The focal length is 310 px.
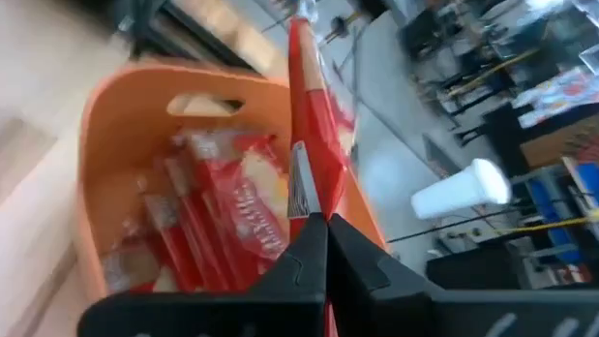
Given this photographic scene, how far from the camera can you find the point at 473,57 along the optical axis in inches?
163.77

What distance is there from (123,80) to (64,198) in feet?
0.378

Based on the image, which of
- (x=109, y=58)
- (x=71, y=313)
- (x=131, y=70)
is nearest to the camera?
(x=131, y=70)

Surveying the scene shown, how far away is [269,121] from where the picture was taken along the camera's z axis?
0.879 ft

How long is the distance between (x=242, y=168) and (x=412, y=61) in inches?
189.69

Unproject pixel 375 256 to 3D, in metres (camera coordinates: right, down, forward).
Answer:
(0.018, 0.020, 0.073)

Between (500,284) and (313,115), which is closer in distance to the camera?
(313,115)

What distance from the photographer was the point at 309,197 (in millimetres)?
113

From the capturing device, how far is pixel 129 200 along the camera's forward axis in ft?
0.762

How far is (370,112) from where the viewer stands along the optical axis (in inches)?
112.13

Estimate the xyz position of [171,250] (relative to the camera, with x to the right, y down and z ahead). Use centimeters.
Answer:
(-8.7, 5.5, 21.1)

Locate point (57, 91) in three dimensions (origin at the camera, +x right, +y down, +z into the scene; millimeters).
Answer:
(-192, -61, 246)

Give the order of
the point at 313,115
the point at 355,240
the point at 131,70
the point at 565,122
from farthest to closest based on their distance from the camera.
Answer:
1. the point at 565,122
2. the point at 131,70
3. the point at 313,115
4. the point at 355,240

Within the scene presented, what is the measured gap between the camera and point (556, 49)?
3.746m

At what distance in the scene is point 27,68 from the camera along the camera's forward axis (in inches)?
9.39

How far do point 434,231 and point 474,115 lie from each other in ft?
8.776

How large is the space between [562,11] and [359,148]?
3506 mm

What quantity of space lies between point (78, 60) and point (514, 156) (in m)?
5.446

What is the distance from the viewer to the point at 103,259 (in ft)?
0.678

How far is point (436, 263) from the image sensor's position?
2.283 metres

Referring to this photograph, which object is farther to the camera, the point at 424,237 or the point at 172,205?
the point at 424,237

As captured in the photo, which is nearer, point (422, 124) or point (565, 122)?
point (422, 124)

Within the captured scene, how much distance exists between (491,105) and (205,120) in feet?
16.814
